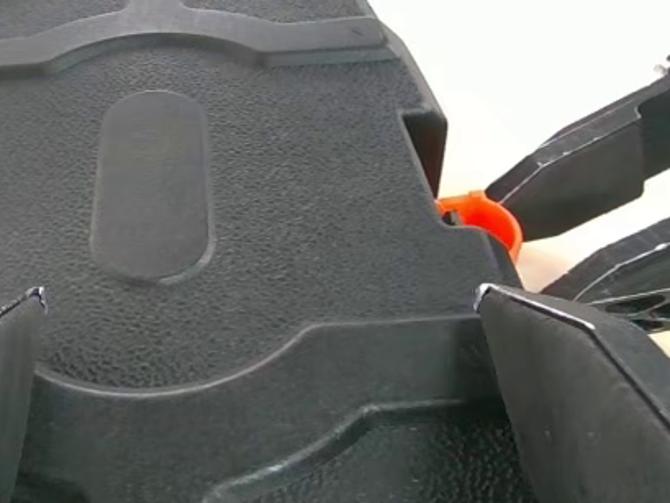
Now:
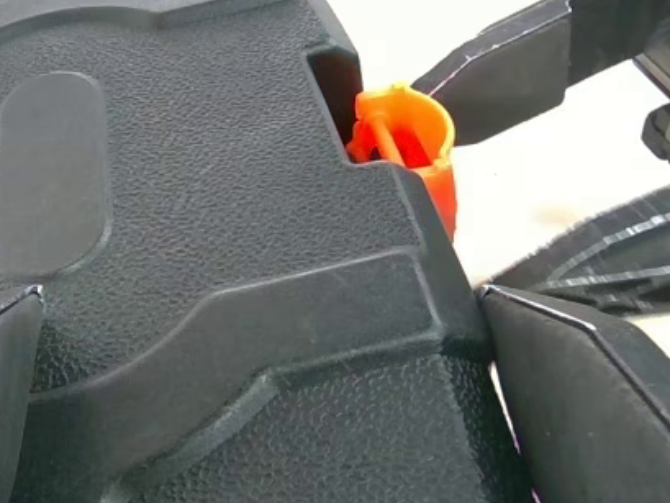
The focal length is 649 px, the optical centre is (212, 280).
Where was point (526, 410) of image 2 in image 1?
on the gripper
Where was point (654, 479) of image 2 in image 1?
on the gripper
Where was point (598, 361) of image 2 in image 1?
on the gripper
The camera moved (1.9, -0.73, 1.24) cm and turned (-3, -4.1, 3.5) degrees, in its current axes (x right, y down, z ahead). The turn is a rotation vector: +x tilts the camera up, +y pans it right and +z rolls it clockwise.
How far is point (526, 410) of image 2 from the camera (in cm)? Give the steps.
Match in image 1: it moves with the camera, so can't triangulate
Depth ≈ 8.5 cm
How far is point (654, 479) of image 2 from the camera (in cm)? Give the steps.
Match in image 1: it moves with the camera, so can't triangulate
Depth ≈ 6.4 cm
